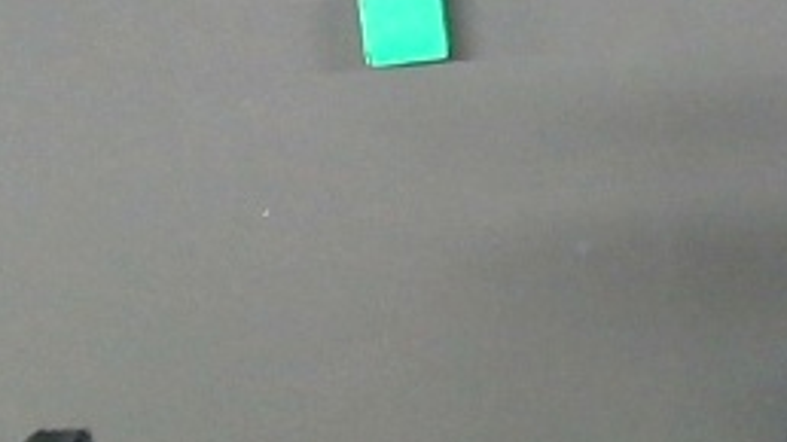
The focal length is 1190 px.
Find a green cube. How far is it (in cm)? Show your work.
Location: (401, 13)
Edge pixels: (360, 26), (445, 17)
Size in the image = sqrt((445 - 360)^2 + (26 - 17)^2) = 85 px
True size: about 4.1 cm
Distance from the camera = focal length * true size / size in the image = 1190 * 4.1 / 85 = 57.4 cm
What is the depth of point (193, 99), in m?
0.582
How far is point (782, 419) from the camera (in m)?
0.622
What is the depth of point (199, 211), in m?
0.594
